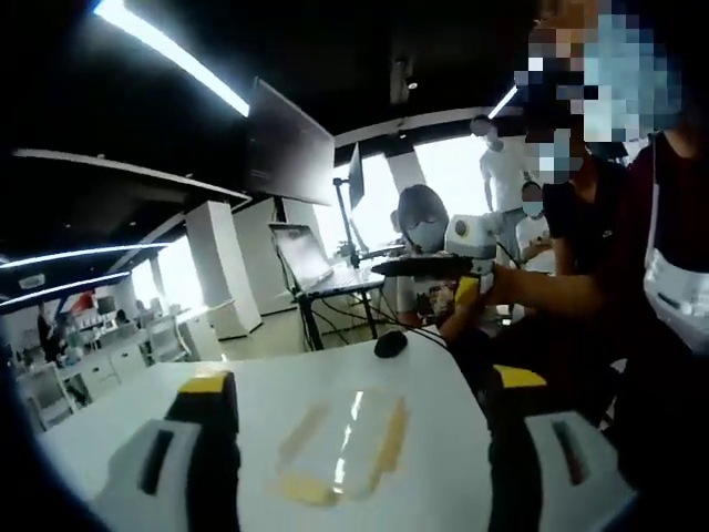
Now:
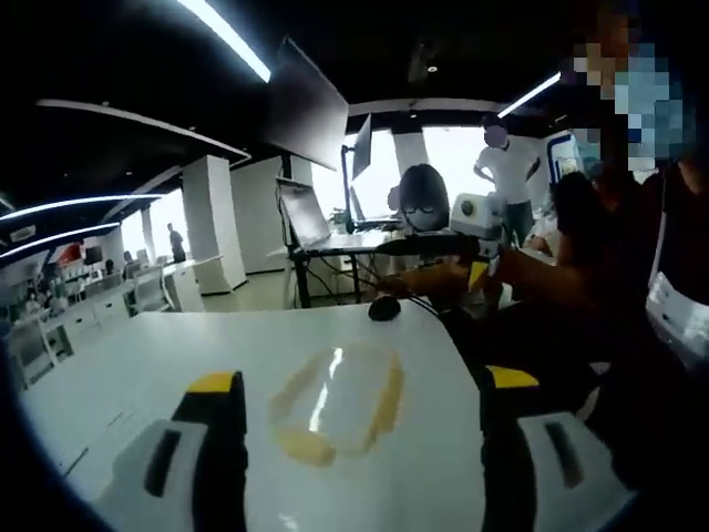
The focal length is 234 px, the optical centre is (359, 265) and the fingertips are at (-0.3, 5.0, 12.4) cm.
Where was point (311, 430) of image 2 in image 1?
[315, 474]
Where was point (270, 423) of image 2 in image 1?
[277, 470]
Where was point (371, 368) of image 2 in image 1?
[376, 408]
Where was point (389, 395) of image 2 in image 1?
[393, 433]
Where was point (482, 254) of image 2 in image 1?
[474, 271]
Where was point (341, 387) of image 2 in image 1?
[346, 430]
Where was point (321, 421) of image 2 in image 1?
[325, 465]
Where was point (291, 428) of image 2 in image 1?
[296, 473]
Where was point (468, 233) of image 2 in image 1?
[462, 254]
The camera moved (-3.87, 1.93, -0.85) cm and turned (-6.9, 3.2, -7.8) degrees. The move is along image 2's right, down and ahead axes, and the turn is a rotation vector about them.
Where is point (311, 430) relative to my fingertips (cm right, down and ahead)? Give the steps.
Same point in image 1: (315, 474)
Lens distortion: too large to triangulate
Depth by eye ≈ 22.8 cm
Right of the camera ≈ -5.8 cm
Down from the camera ≈ 20.0 cm
Offset = (right, down, depth) - fingertips = (-5.8, 20.0, 22.8) - (-0.3, 5.0, 12.4) = (-5.5, 15.0, 10.4) cm
Is that point where the fingertips would close? no
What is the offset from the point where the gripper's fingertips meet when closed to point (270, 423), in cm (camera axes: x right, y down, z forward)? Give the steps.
Same point in image 1: (277, 470)
Lens distortion: too large to triangulate
Depth by eye ≈ 23.7 cm
Right of the camera ≈ -11.5 cm
Down from the camera ≈ 20.6 cm
Offset = (right, down, depth) - fingertips = (-11.5, 20.6, 23.7) - (-0.3, 5.0, 12.4) = (-11.2, 15.6, 11.3) cm
Is that point where the fingertips would close? no
